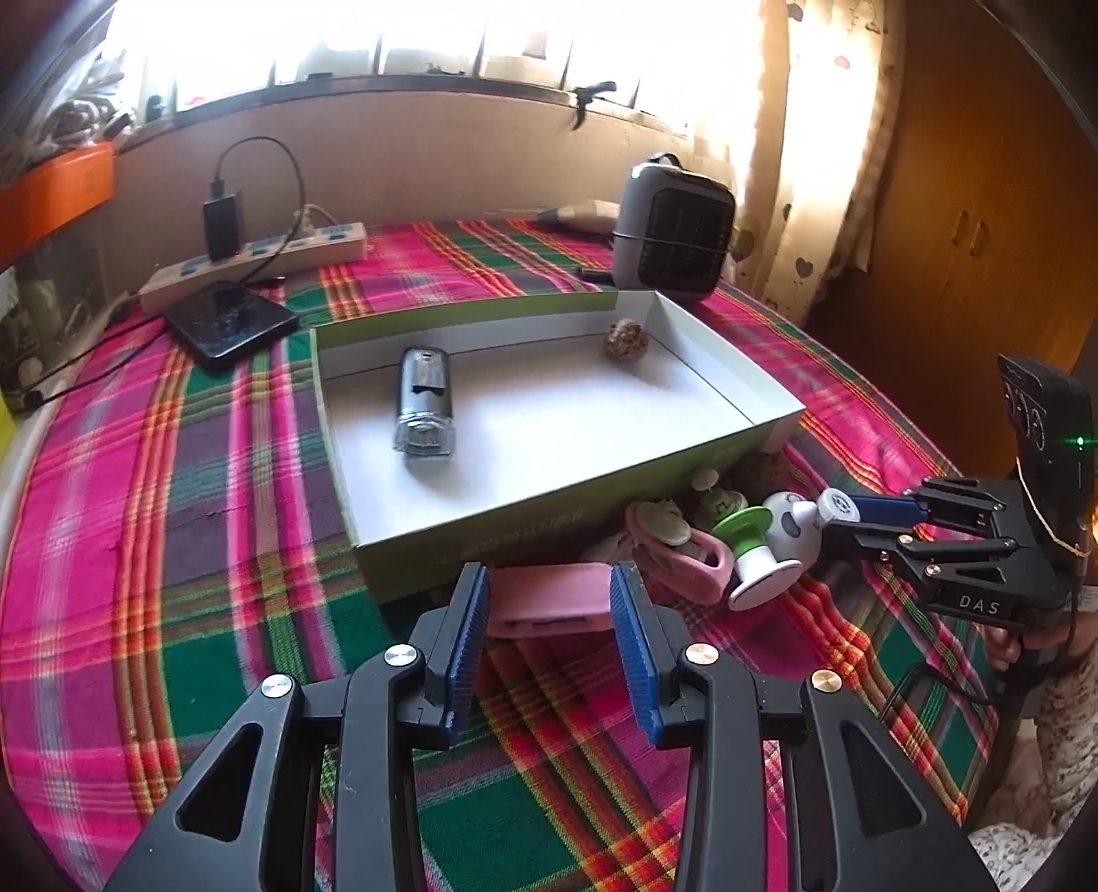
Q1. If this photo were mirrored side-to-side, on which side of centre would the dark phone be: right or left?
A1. right

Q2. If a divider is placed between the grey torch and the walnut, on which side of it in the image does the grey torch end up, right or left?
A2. left

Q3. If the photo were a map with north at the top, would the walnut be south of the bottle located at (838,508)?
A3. no

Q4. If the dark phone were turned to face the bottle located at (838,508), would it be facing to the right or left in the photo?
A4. right

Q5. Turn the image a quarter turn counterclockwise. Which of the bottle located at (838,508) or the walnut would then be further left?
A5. the walnut

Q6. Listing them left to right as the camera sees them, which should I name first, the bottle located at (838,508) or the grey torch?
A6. the grey torch

